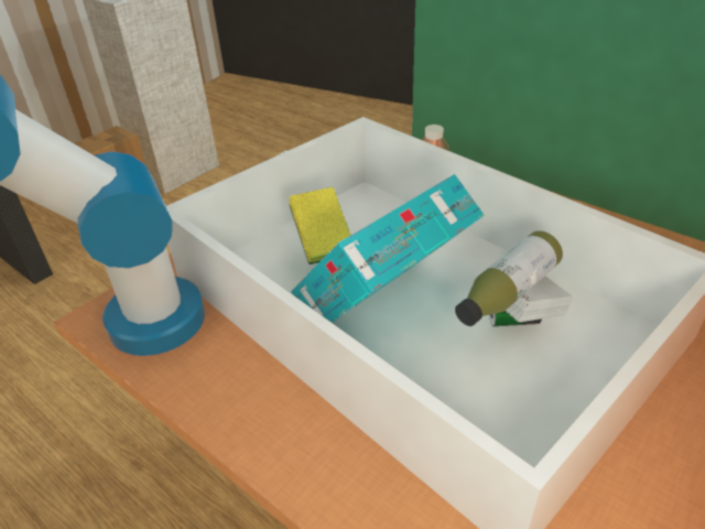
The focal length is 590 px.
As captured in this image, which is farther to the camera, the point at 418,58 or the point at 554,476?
the point at 418,58

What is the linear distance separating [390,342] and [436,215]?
0.17 m

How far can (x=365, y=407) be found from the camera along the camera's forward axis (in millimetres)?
630

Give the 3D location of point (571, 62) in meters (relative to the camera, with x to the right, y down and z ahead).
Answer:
(0.397, -0.367, 1.070)

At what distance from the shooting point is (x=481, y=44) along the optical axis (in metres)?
1.17

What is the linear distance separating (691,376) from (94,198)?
0.72 m

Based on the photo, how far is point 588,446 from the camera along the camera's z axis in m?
0.54

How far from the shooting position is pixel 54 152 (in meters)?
0.60

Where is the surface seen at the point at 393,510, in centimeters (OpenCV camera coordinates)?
(4.1, 24.5, 58.7)

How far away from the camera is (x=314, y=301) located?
2.460 feet

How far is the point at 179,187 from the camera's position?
112.34 inches

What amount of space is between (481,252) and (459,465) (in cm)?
42.7

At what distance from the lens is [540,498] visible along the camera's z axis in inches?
19.14

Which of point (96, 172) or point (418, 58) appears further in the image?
point (418, 58)

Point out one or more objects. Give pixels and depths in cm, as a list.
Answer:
- box (387, 249): 66.9 cm
- bottle (510, 277): 68.8 cm
- sponge (318, 222): 83.9 cm

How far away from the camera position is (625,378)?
0.56 m

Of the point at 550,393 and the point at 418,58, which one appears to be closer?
the point at 550,393

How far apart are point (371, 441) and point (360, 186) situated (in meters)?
0.54
